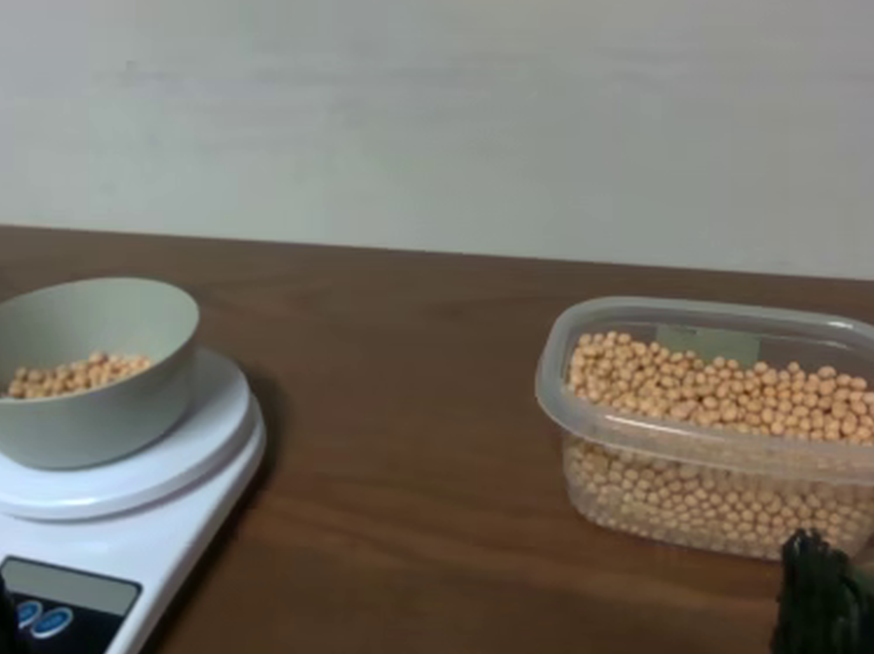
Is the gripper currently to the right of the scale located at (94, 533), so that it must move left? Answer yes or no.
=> yes
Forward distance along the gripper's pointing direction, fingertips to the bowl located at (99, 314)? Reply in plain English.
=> Approx. 12.2 inches.
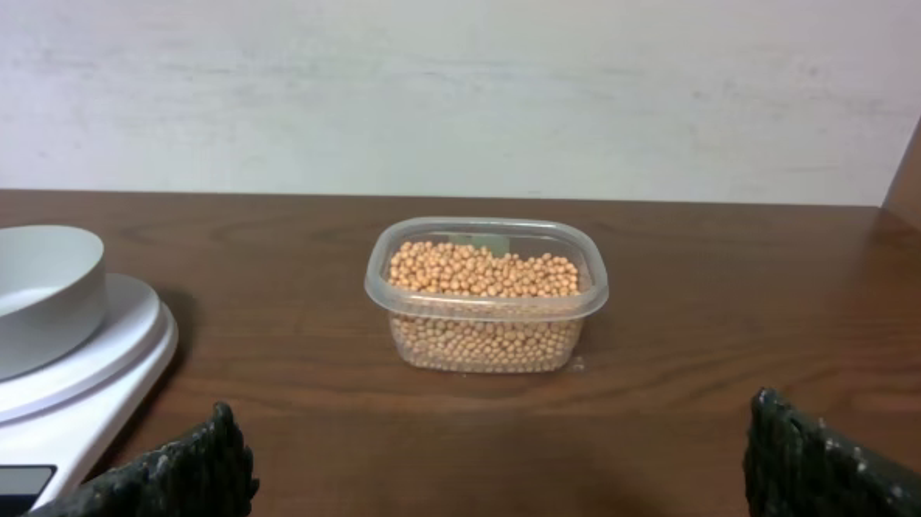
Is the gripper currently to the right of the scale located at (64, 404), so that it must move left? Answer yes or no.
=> yes
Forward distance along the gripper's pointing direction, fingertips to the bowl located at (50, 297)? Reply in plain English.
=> Approx. 6.6 inches.
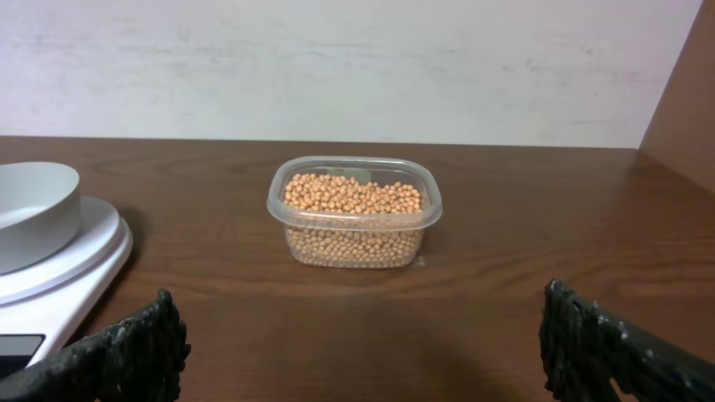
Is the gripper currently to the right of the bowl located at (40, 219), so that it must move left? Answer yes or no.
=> yes
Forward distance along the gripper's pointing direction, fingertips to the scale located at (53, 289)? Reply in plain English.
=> Approx. 6.2 inches.
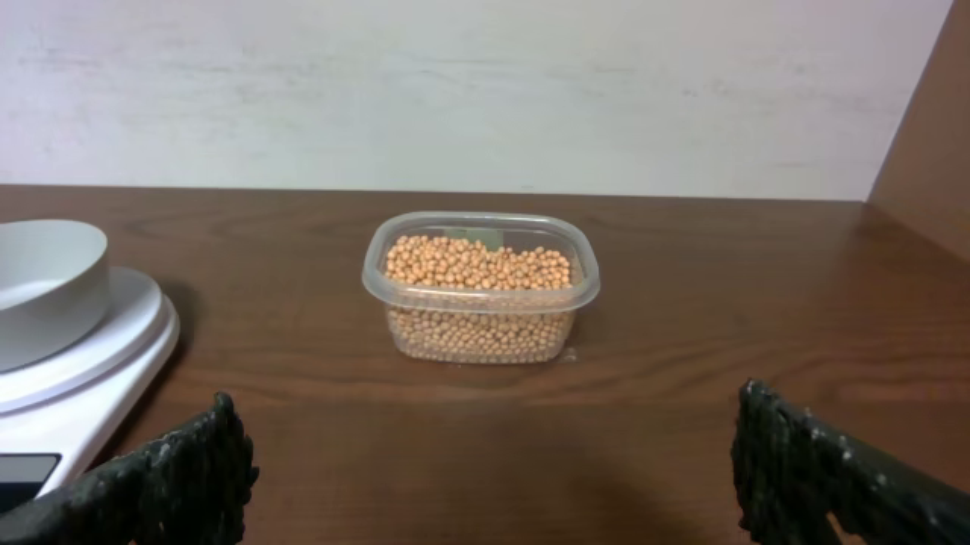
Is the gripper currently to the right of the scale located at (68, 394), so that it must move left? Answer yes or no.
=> yes
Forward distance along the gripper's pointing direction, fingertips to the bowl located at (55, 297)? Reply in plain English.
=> Approx. 6.6 inches.
